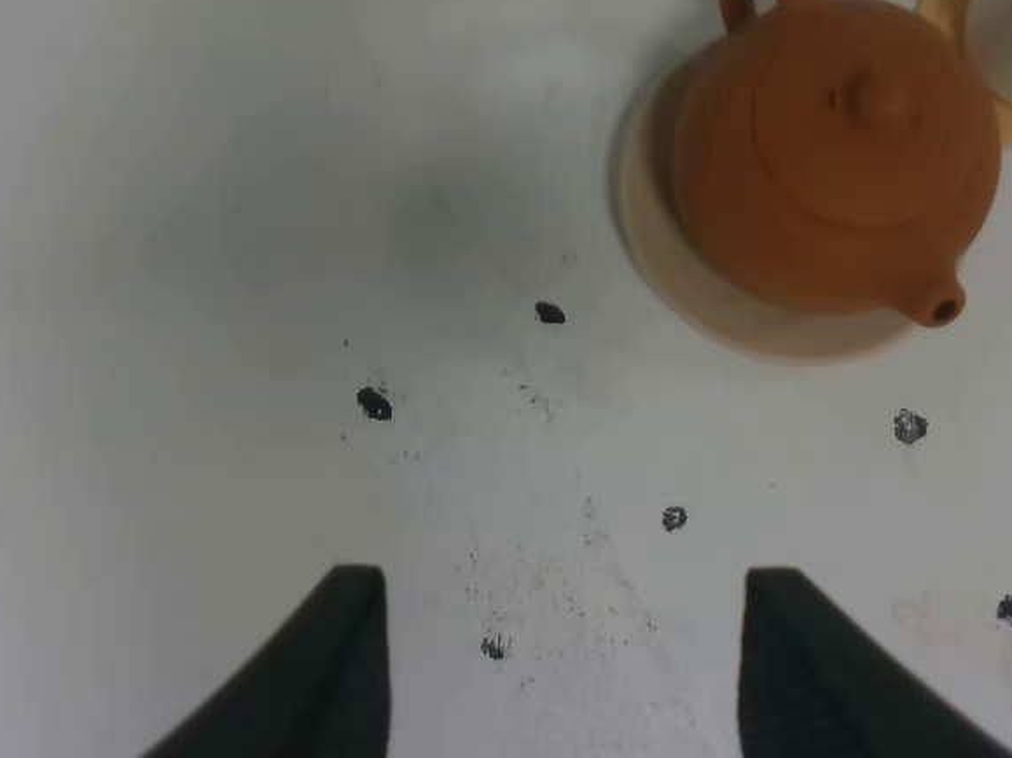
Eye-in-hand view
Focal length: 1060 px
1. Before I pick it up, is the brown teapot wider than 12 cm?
no
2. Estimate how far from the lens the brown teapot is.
~26.8 cm
